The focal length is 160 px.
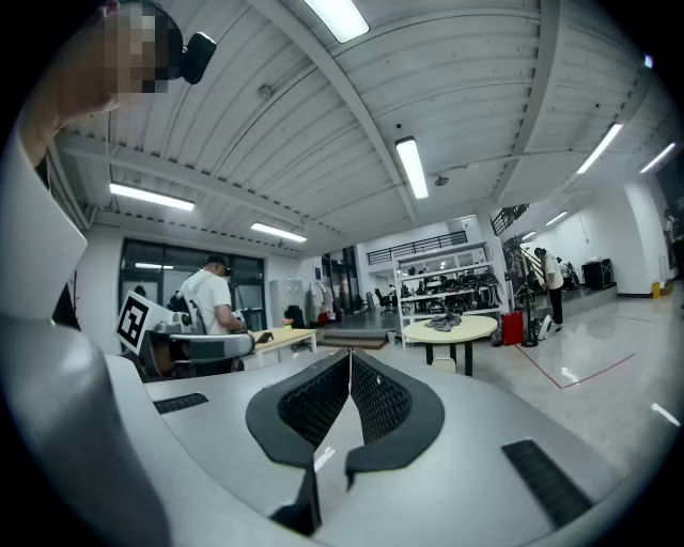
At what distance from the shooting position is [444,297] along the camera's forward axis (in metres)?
3.044

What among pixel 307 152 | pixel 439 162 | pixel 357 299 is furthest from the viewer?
pixel 357 299

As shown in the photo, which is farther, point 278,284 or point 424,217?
point 278,284

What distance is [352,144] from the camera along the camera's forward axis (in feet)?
5.135

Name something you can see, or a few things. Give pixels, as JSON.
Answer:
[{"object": "trash bin", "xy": [447, 364]}]

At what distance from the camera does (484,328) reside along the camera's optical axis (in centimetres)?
111.1

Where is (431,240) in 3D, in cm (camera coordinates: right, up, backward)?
(447.3, 168.1, -791.1)

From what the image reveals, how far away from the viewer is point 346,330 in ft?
13.736

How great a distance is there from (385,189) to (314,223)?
1.635 meters

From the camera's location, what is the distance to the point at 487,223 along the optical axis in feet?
8.675

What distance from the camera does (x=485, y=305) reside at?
2302 millimetres

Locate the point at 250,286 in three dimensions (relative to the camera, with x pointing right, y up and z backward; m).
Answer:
(-2.702, -0.406, -4.076)

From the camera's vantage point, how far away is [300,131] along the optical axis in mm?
1311

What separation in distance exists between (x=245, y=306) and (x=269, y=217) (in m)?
2.491

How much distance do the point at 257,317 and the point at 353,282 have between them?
442.5 centimetres

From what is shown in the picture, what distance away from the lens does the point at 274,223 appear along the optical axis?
10.699 ft

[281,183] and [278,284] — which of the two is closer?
[281,183]

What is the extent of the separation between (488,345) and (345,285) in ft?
18.760
